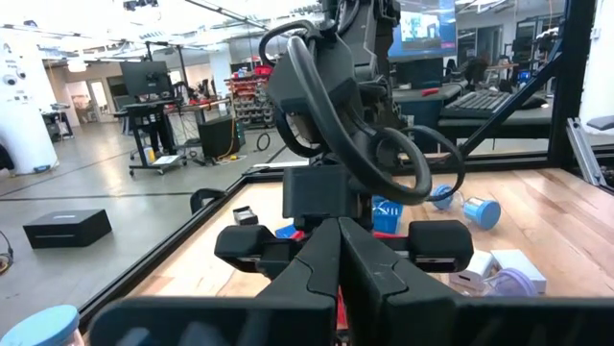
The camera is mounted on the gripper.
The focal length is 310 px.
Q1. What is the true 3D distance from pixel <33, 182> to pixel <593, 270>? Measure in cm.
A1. 597.8 cm or so.

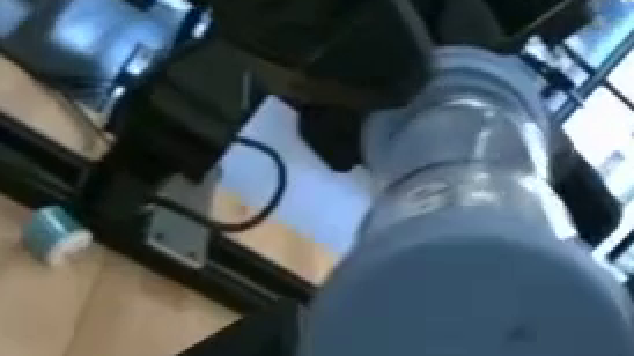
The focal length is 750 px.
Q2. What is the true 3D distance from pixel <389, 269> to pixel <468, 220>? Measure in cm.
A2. 1.1 cm or so.

